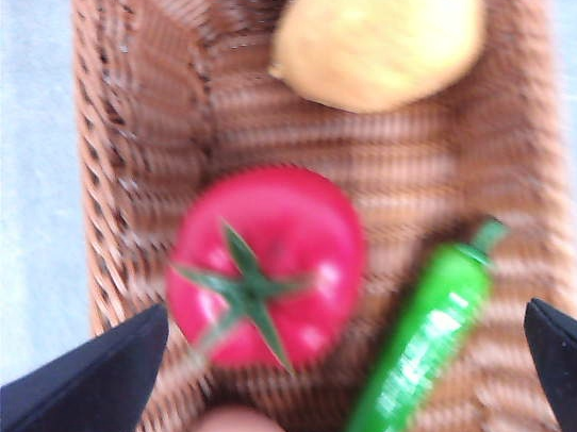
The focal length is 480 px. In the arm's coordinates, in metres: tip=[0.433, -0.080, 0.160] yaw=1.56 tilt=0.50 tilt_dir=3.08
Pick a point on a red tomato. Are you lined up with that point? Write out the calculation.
Red tomato: pixel (266, 262)
Spot straight below the gripper: (347, 301)
Error right in the picture ≈ -0.029 m
Error up in the picture ≈ 0.015 m
Picture right, in the arm's axes = (cos(yaw), sin(yaw)) = (cos(1.56), sin(1.56)) = (0.011, 1.000)
Picture up, in the arm's axes = (-sin(yaw), cos(yaw)) = (-1.000, 0.011)
Move = error right × picture right + error up × picture up = -0.029 × (0.011, 1.000) + 0.015 × (-1.000, 0.011) = (-0.015, -0.029) m
Target = tip + move = (0.433, -0.080) + (-0.015, -0.029) = (0.418, -0.109) m
Length of the move = √((-0.015)² + (-0.029)²) = 0.033 m
Lined up (within 0.02 m)? 0.033 ≥ 0.02, so no
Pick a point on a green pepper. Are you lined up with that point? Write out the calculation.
Green pepper: pixel (426, 344)
Spot straight below the gripper: (347, 301)
Error right in the picture ≈ 0.036 m
Error up in the picture ≈ -0.022 m
Picture right, in the arm's axes = (cos(yaw), sin(yaw)) = (cos(1.56), sin(1.56)) = (0.011, 1.000)
Picture up, in the arm's axes = (-sin(yaw), cos(yaw)) = (-1.000, 0.011)
Move = error right × picture right + error up × picture up = 0.036 × (0.011, 1.000) + (-0.022) × (-1.000, 0.011) = (0.022, 0.036) m
Target = tip + move = (0.433, -0.080) + (0.022, 0.036) = (0.455, -0.044) m
Length of the move = √(0.022² + 0.036²) = 0.042 m
Lined up (within 0.02 m)? 0.042 ≥ 0.02, so no
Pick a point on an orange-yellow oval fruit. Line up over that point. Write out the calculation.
Orange-yellow oval fruit: pixel (376, 26)
Spot straight below the gripper: (347, 301)
Error right in the picture ≈ 0.012 m
Error up in the picture ≈ 0.107 m
Picture right, in the arm's axes = (cos(yaw), sin(yaw)) = (cos(1.56), sin(1.56)) = (0.011, 1.000)
Picture up, in the arm's axes = (-sin(yaw), cos(yaw)) = (-1.000, 0.011)
Move = error right × picture right + error up × picture up = 0.012 × (0.011, 1.000) + 0.107 × (-1.000, 0.011) = (-0.107, 0.013) m
Target = tip + move = (0.433, -0.080) + (-0.107, 0.013) = (0.326, -0.067) m
Length of the move = √((-0.107)² + 0.013²) = 0.108 m
Lined up already (within 0.02 m)? 0.108 ≥ 0.02, so no
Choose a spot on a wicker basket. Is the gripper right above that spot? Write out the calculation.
Wicker basket: pixel (128, 71)
Spot straight below the gripper: (347, 301)
Error right in the picture ≈ -0.093 m
Error up in the picture ≈ 0.096 m
Picture right, in the arm's axes = (cos(yaw), sin(yaw)) = (cos(1.56), sin(1.56)) = (0.011, 1.000)
Picture up, in the arm's axes = (-sin(yaw), cos(yaw)) = (-1.000, 0.011)
Move = error right × picture right + error up × picture up = -0.093 × (0.011, 1.000) + 0.096 × (-1.000, 0.011) = (-0.097, -0.092) m
Target = tip + move = (0.433, -0.080) + (-0.097, -0.092) = (0.336, -0.172) m
Length of the move = √((-0.097)² + (-0.092)²) = 0.134 m
Lined up (within 0.02 m)? 0.134 ≥ 0.02, so no
